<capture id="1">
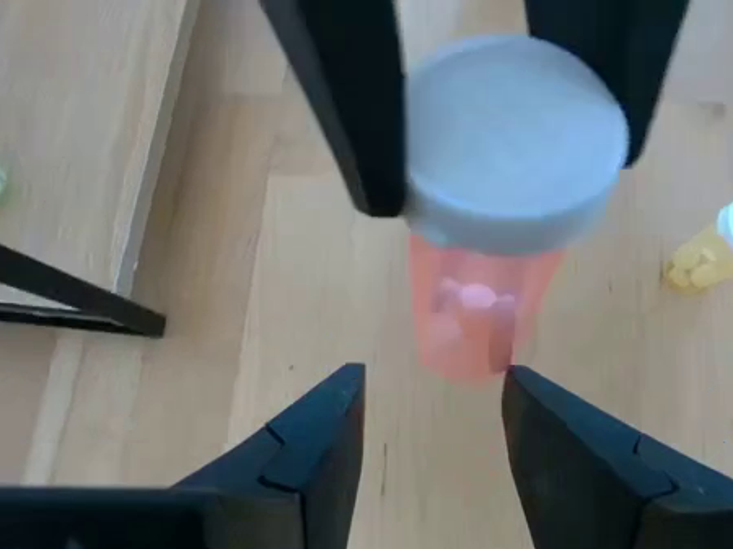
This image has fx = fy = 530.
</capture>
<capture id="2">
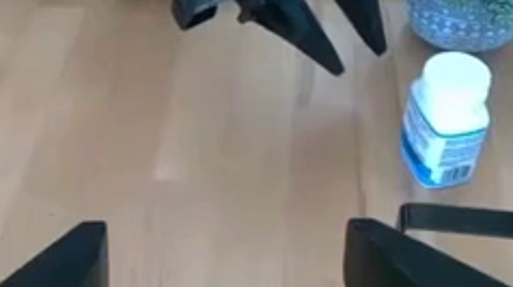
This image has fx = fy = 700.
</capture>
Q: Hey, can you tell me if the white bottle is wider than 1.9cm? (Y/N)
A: Y
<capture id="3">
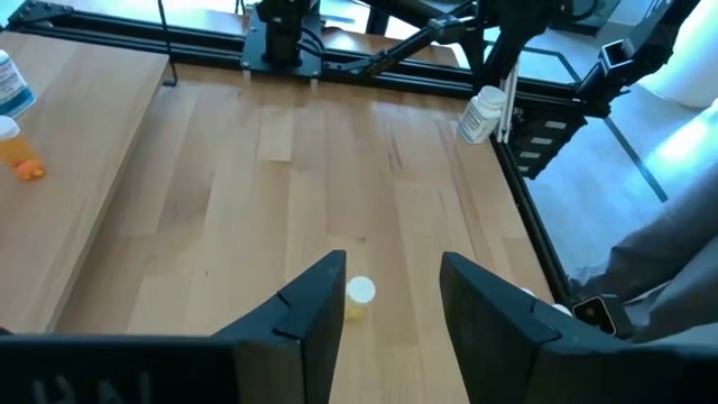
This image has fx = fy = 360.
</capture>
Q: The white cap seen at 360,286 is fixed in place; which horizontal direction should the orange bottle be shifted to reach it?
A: right
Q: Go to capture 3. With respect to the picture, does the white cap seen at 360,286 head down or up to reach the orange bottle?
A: up
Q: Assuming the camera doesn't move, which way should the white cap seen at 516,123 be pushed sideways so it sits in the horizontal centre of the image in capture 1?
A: left
